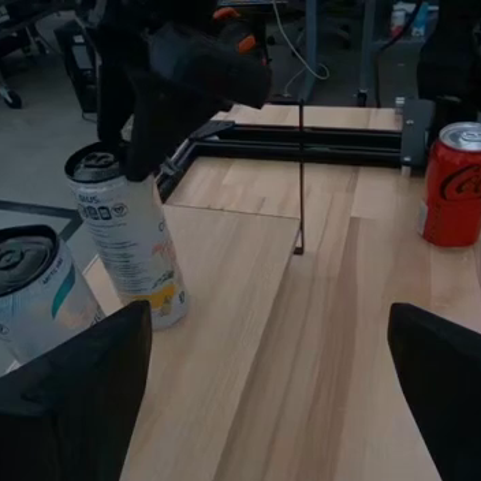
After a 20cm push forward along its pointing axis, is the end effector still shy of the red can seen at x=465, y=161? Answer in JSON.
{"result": true}
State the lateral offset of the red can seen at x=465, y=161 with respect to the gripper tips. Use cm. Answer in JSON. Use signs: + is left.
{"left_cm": -19.5}
